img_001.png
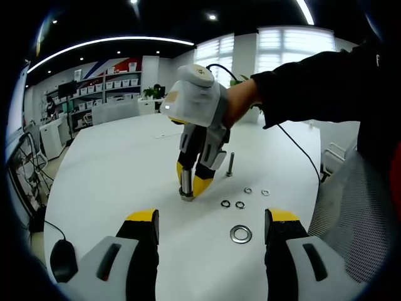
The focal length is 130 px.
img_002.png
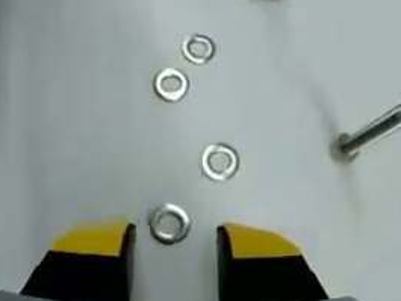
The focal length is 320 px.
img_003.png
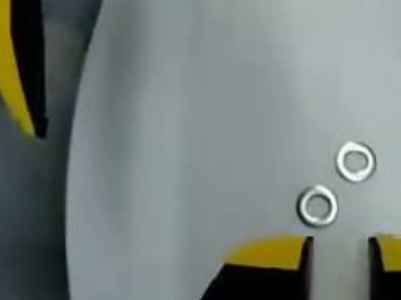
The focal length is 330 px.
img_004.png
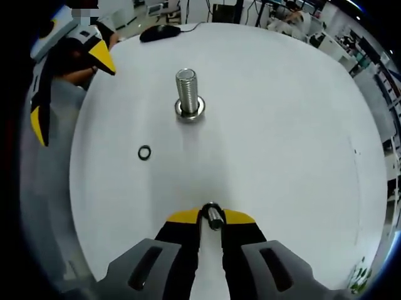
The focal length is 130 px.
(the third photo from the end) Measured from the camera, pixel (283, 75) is 18cm away.
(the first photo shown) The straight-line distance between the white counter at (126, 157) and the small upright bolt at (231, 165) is 33cm.
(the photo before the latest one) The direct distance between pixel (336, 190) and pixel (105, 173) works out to 13cm.
